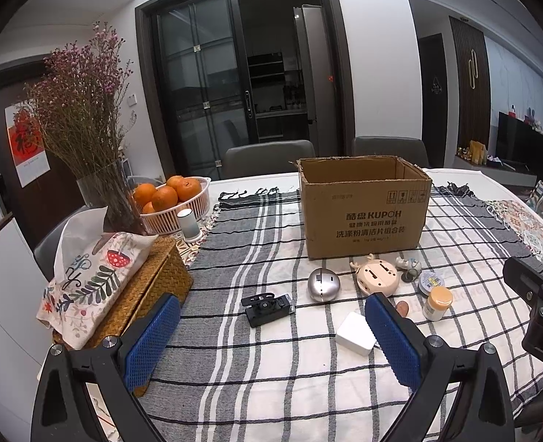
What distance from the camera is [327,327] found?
0.932ft

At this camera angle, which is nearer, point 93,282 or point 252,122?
point 93,282

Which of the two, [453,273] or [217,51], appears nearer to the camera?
[453,273]

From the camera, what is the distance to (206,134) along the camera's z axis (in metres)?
1.679

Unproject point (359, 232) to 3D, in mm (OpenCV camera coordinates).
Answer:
(154, 19, 369)

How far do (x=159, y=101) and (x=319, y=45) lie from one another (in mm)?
1367

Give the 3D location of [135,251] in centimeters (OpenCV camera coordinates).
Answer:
(-20.7, 4.4, 29.4)

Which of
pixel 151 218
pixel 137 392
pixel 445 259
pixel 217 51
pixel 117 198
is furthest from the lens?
pixel 217 51

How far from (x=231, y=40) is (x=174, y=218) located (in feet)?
4.991

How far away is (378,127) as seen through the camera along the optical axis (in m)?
1.435

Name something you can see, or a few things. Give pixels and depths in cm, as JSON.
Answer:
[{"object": "floral cover", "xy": [98, 280], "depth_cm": 22.6}, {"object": "shiny silver ball-shaped gadget", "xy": [323, 284], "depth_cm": 32.1}, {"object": "black clip-like mount", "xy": [268, 308], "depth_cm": 29.8}]

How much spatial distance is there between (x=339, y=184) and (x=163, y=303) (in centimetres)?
29.6

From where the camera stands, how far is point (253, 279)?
390mm

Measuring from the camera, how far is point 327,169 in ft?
1.514

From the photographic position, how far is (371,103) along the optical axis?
1.350 m

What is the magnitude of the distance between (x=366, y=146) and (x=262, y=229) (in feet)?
2.005

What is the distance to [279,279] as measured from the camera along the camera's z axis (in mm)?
382

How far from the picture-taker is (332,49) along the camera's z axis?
1288 millimetres
